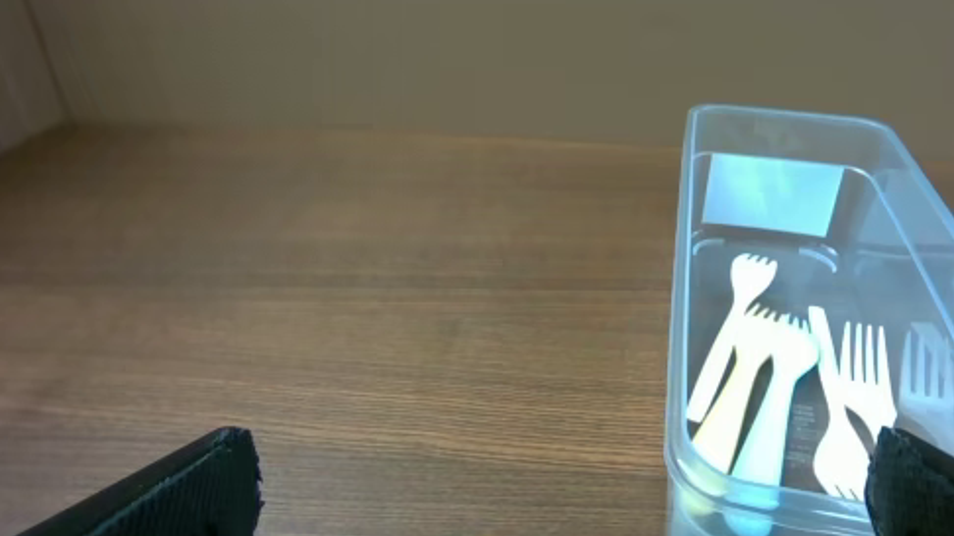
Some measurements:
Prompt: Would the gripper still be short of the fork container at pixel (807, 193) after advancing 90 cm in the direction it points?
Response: No

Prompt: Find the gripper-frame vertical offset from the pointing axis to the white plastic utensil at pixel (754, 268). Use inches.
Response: Move 5.6 in down.

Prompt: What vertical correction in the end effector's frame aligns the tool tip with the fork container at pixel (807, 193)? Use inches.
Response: The gripper should go 3.9 in down.

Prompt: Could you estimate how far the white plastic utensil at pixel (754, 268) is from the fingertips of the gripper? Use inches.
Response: roughly 14.5 in

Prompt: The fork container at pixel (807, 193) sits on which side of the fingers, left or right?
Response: Right, that's it.

